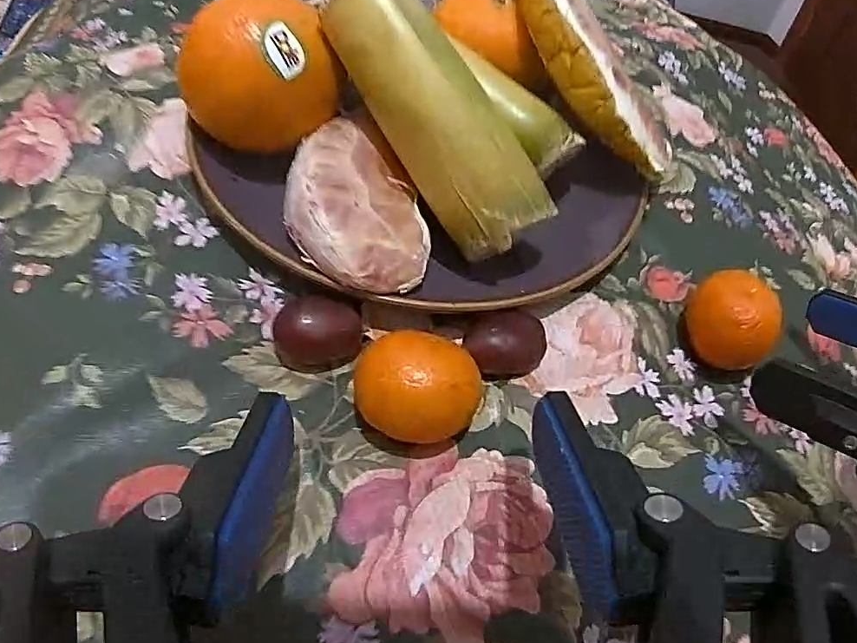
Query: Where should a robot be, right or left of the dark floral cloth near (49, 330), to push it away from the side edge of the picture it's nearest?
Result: left
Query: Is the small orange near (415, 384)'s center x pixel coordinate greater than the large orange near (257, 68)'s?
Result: yes
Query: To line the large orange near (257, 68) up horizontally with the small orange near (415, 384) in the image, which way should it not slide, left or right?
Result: left
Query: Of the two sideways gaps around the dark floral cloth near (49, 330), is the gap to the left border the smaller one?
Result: yes
